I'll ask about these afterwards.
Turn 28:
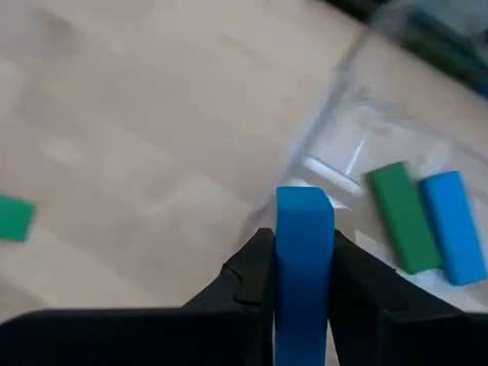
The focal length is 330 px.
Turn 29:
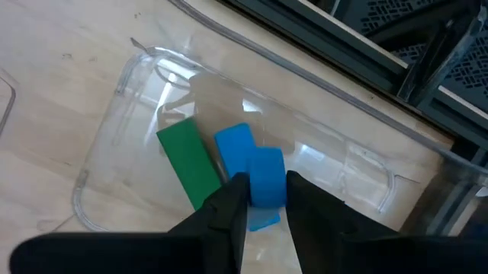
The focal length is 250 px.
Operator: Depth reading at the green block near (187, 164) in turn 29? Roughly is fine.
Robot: approximately 16 cm
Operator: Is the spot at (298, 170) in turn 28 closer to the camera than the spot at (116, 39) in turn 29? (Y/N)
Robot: N
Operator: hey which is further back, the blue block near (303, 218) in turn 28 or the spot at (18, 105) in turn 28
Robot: the spot at (18, 105) in turn 28
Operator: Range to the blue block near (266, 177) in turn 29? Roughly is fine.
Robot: approximately 10 cm
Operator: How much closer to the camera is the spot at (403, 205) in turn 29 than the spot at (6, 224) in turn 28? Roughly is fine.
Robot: 5 cm
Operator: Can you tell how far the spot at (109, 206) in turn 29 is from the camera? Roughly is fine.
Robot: approximately 18 cm
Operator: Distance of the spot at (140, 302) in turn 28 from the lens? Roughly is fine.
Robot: approximately 25 cm
